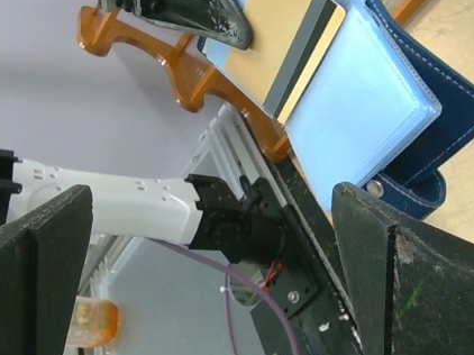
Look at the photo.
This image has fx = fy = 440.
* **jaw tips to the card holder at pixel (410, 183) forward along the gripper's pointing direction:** 2.8 cm.
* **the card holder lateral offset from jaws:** Right: 8.9 cm.
